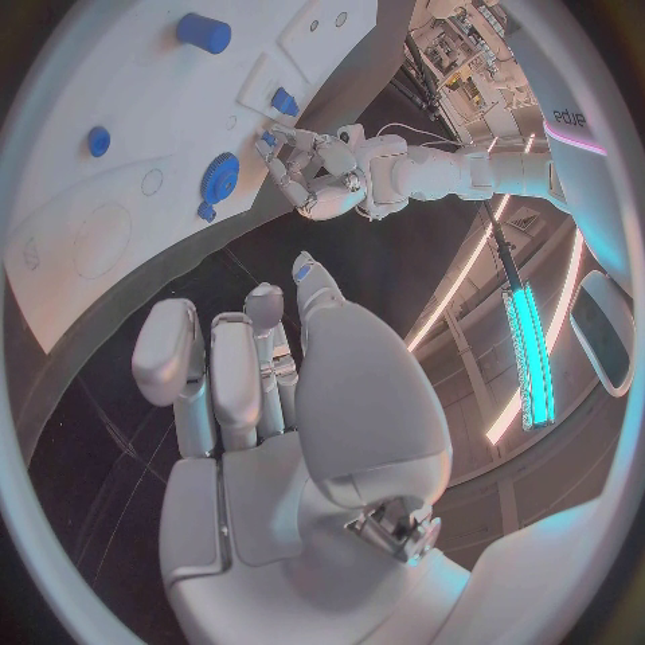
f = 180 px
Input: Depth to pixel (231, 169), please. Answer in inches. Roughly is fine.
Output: 7 inches
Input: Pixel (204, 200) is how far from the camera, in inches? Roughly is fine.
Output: 7 inches
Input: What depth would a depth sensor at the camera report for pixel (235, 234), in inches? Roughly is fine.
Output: 16 inches
